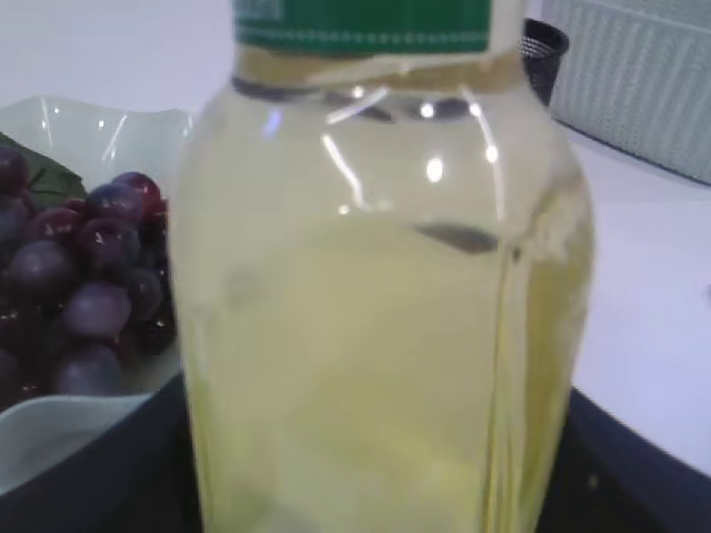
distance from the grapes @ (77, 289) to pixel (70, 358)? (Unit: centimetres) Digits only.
2.0
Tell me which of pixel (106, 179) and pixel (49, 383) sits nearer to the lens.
pixel (49, 383)
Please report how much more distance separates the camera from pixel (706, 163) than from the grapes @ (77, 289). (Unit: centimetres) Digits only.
17.8
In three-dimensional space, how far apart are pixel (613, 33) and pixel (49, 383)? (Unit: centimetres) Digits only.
36.7
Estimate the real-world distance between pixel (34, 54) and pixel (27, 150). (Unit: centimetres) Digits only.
32.8
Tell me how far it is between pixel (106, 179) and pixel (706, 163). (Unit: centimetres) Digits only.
35.0
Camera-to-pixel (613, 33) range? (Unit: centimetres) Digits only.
35.6
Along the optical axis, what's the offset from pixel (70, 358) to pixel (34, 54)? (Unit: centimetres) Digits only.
32.8
